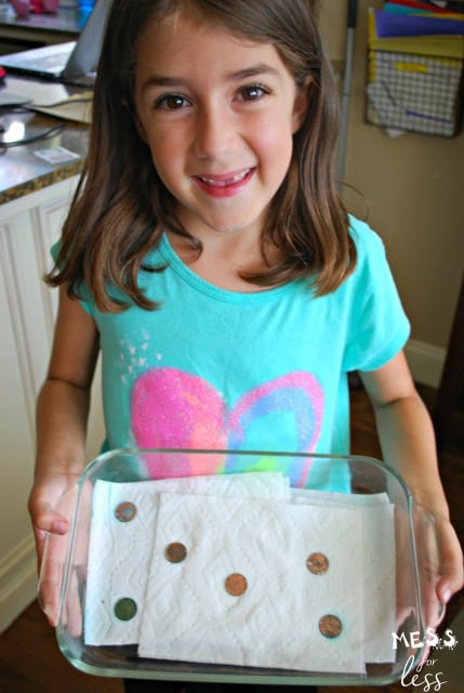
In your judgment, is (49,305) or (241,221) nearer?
(241,221)

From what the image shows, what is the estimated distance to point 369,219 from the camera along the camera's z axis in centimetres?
210

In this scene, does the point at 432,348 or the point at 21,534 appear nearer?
the point at 21,534

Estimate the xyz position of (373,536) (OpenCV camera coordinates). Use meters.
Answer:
(0.15, 0.20, 0.69)

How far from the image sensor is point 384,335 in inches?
31.4

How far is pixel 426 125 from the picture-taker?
1839 millimetres

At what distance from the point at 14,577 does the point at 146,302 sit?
92 cm

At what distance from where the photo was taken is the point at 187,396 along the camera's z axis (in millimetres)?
793

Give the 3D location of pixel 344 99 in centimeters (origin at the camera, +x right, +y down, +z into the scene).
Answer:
(33, -72, 188)

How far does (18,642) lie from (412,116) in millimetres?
1693

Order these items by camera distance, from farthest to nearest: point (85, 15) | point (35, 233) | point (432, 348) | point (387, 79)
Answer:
1. point (85, 15)
2. point (432, 348)
3. point (387, 79)
4. point (35, 233)

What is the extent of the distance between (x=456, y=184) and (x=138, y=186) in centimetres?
135

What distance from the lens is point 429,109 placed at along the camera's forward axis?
1812 mm

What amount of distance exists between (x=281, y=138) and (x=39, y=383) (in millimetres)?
873

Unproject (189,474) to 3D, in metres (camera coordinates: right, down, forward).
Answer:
(-0.05, 0.15, 0.74)

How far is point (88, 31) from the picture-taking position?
1.55m

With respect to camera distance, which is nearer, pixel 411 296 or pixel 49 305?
pixel 49 305

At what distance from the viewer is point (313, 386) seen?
81cm

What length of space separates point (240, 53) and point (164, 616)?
1.81ft

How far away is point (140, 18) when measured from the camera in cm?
63

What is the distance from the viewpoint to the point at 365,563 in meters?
0.67

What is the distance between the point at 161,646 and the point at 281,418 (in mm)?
300

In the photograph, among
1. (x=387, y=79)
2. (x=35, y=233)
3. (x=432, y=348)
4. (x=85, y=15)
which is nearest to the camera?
(x=35, y=233)
